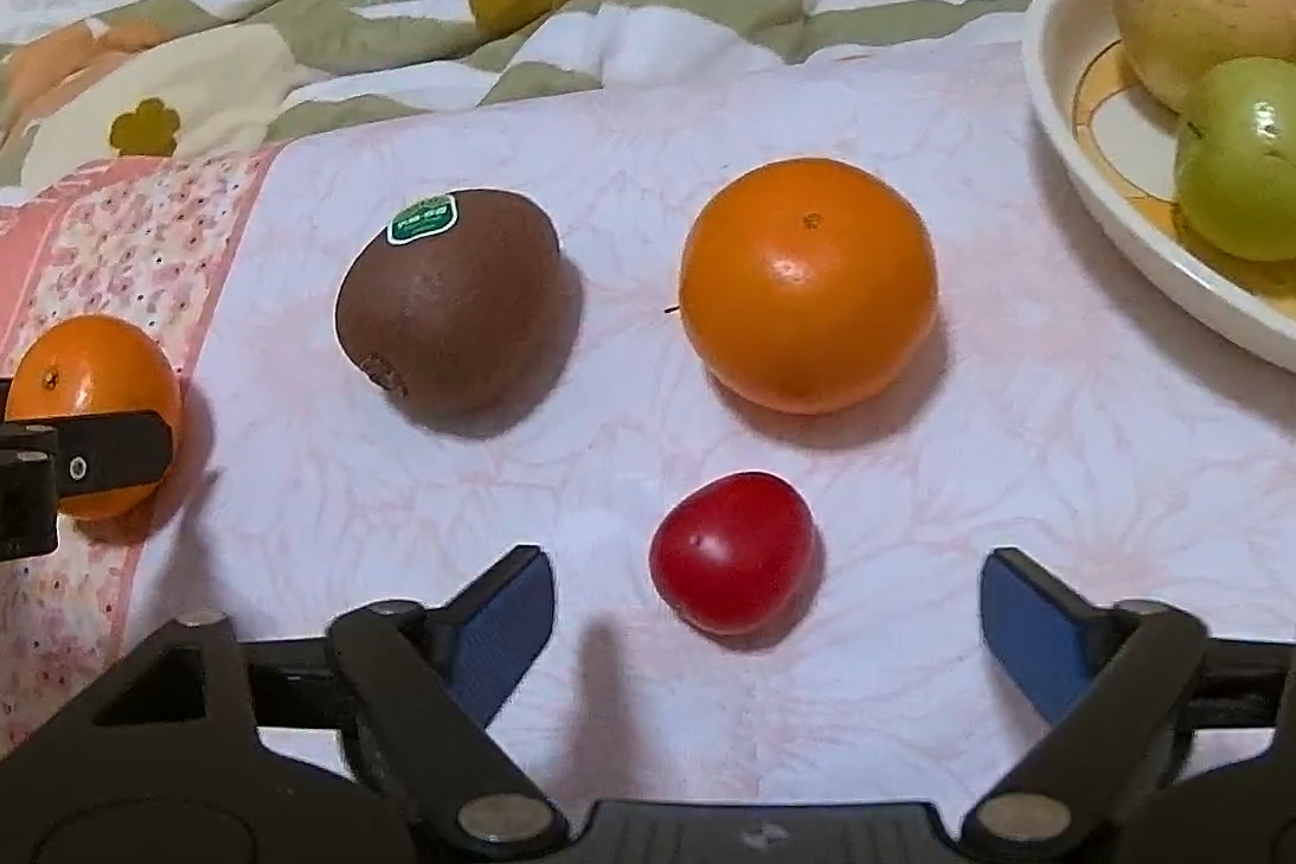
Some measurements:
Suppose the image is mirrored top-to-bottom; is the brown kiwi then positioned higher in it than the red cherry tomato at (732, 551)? no
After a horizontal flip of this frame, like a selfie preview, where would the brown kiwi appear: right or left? right
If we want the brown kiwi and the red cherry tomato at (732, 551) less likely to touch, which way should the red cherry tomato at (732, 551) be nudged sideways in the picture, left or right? right
